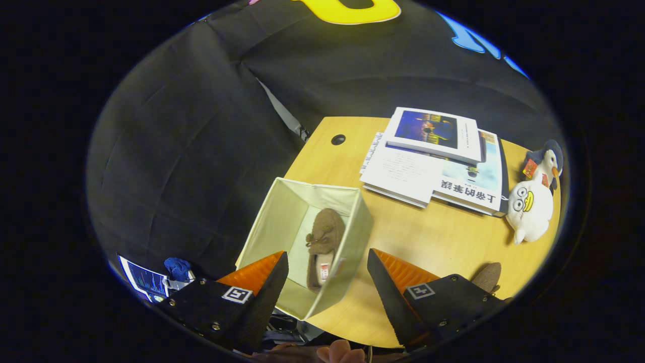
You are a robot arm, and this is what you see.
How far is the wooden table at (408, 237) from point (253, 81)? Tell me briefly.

It's about 108.5cm.

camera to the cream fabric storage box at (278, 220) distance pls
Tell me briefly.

Its depth is about 38.7cm.

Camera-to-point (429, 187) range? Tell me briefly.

30.7cm or so.

